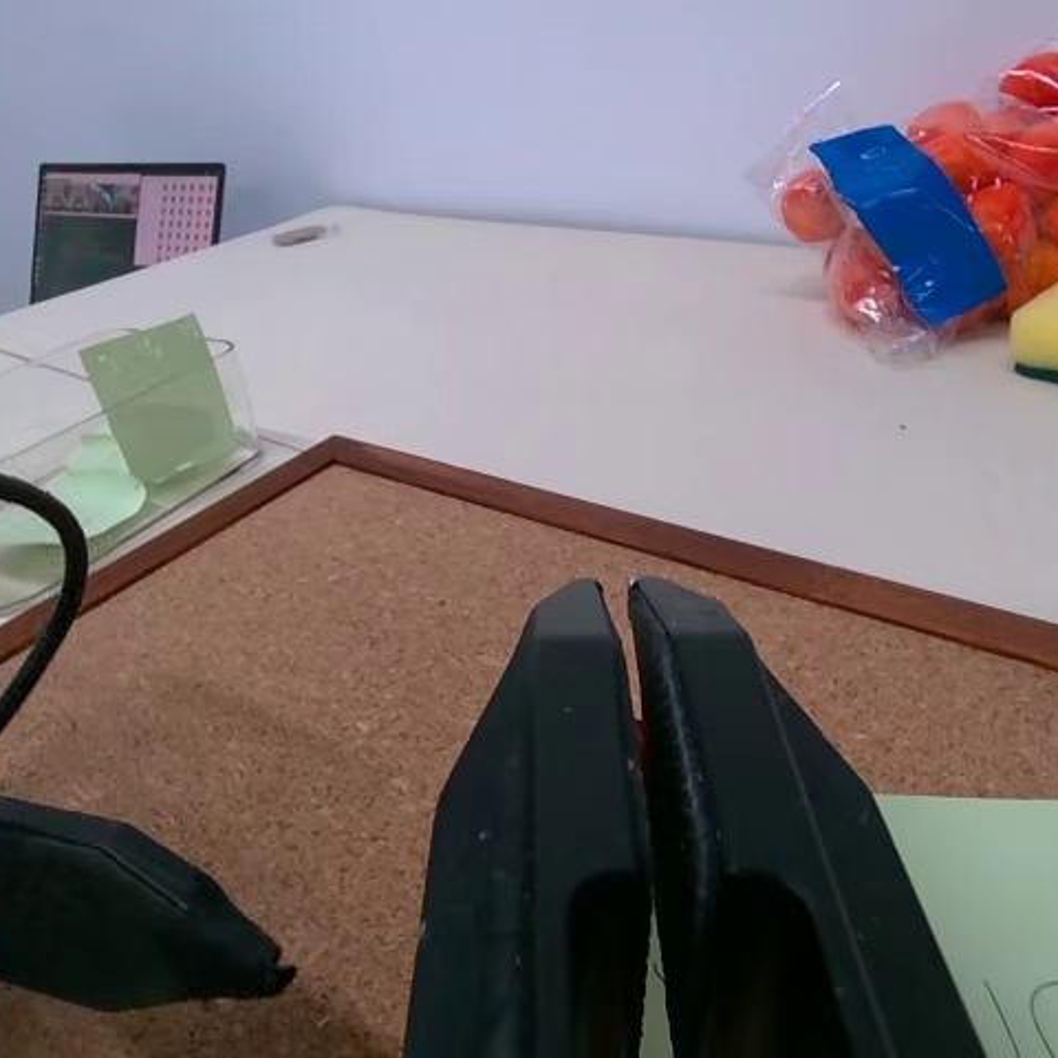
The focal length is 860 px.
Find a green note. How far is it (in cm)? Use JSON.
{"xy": [155, 380], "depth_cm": 35.2}
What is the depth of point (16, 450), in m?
0.442
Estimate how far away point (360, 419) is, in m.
0.416
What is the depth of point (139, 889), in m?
0.126
